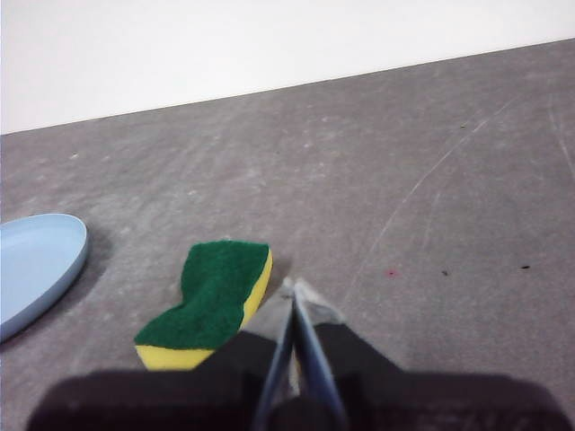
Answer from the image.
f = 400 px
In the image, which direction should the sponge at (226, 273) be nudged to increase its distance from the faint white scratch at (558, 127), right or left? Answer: left
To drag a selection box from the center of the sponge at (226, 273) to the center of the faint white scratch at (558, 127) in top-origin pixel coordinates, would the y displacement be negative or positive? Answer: negative
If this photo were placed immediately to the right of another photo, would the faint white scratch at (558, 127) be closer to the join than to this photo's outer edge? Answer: no
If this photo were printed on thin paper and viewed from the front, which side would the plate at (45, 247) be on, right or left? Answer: left
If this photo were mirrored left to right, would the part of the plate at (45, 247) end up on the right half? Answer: yes
